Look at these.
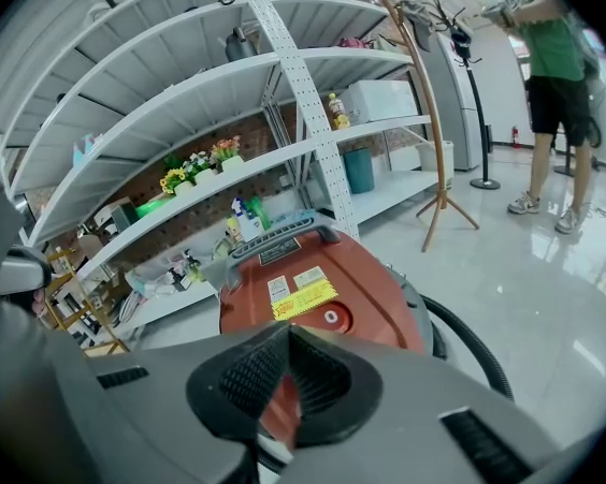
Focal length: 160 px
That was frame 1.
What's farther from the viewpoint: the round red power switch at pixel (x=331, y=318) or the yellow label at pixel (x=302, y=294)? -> the yellow label
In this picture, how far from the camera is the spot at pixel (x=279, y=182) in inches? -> roughly 49.8 inches
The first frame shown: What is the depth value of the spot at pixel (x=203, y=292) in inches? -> roughly 28.0 inches
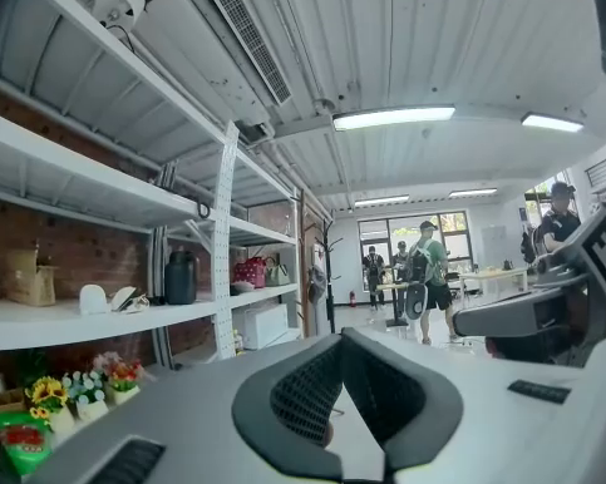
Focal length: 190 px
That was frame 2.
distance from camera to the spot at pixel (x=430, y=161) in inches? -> roughly 107.2 inches
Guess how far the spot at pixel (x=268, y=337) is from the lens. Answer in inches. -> roughly 51.4 inches
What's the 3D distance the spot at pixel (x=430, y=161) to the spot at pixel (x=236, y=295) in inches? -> roughly 140.3 inches
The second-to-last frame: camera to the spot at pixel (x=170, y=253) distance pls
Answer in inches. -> roughly 44.9 inches
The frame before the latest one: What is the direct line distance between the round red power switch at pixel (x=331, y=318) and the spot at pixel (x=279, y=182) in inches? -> roughly 50.6 inches
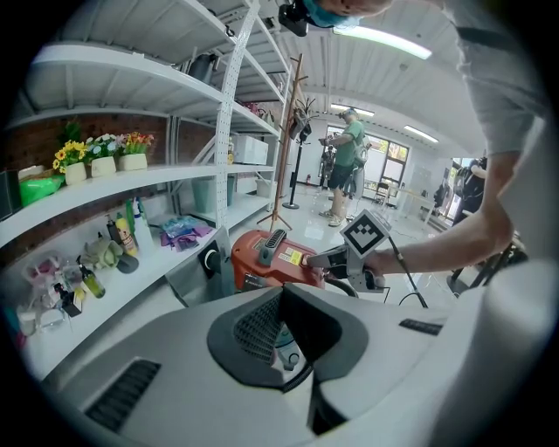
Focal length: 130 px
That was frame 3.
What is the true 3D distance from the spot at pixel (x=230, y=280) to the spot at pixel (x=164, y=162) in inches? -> roughly 45.2 inches
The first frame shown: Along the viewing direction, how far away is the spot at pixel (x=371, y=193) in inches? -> roughly 41.0 inches
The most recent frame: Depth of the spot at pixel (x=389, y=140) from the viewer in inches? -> roughly 143.0 inches
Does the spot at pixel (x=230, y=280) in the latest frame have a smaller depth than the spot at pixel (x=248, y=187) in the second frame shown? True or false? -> true
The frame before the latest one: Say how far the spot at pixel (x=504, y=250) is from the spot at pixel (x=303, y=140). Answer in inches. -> roughly 234.6 inches
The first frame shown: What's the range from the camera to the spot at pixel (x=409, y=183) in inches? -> roughly 40.0 inches
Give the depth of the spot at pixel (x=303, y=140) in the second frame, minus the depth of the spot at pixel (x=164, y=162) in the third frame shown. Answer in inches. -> 63.9 inches
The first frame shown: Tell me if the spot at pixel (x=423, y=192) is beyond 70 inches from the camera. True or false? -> false
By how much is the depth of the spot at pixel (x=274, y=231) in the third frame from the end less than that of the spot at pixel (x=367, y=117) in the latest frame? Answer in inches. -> 119.1 inches
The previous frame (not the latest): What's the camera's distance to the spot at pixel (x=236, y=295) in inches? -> roughly 43.3 inches
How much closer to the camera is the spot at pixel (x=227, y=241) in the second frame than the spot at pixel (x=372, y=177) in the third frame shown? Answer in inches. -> 134.7 inches
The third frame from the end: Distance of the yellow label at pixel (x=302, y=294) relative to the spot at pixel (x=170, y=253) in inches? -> roughly 59.2 inches
